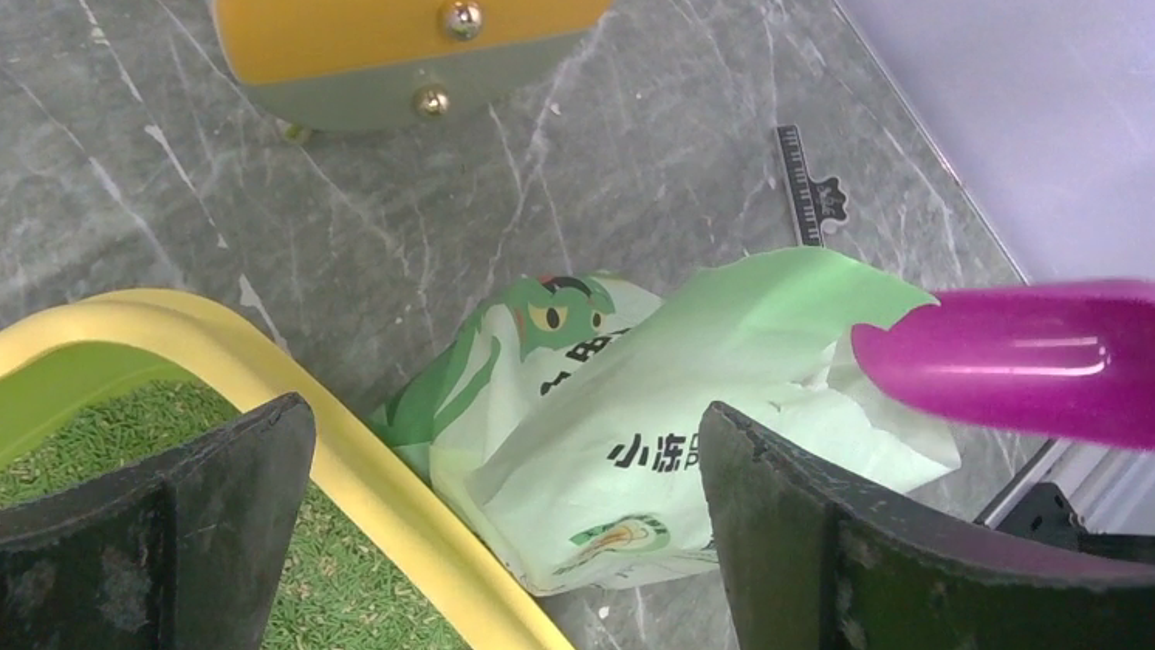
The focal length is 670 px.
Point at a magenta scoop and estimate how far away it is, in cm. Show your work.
Location: (1055, 359)
Edge pixels: (1020, 287), (1020, 431)
Size in pixels = 431 − 287 = 144 px
Physical size ≈ 5.3 cm
Depth = focal length × physical size ÷ size in pixels = 670 × 5.3 ÷ 144 = 24.7 cm
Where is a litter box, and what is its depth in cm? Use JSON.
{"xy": [157, 325], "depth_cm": 24.5}
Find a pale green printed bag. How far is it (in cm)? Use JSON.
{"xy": [544, 421], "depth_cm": 21.0}
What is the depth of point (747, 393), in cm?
22.7
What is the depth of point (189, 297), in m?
0.315
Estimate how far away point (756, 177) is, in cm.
55.7
